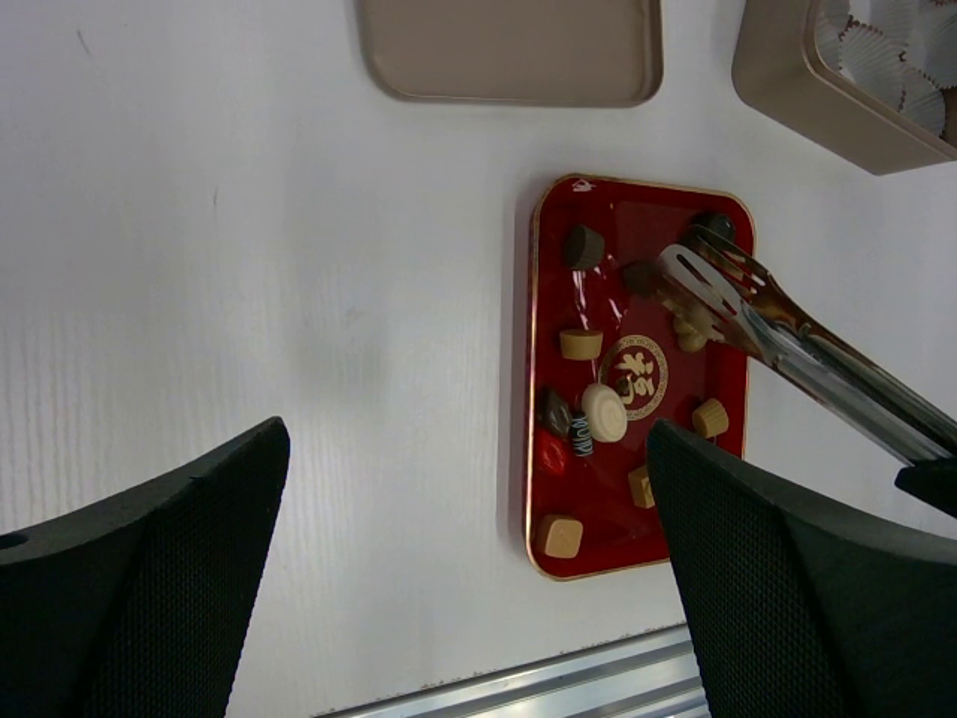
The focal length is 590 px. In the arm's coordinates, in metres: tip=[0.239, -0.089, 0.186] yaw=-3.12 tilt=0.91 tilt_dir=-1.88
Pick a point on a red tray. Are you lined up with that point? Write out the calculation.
Red tray: at (639, 217)
Going straight down, the gripper lands at: (341, 385)
Error right in the image ≈ 0.185 m
Error up in the image ≈ 0.102 m
Image right, in the arm's axes = (cos(yaw), sin(yaw)) = (cos(-3.12), sin(-3.12)) = (-1.000, -0.022)
Image up, in the arm's axes = (-sin(yaw), cos(yaw)) = (0.022, -1.000)
Move = error right × image right + error up × image up = 0.185 × (-1.000, -0.022) + 0.102 × (0.022, -1.000) = (-0.183, -0.106) m
New position = tip + move = (0.239, -0.089) + (-0.183, -0.106) = (0.056, -0.195) m
Distance to move = √((-0.183)² + (-0.106)²) = 0.211 m
Lined up (within 0.02 m)? 0.211 ≥ 0.02, so no
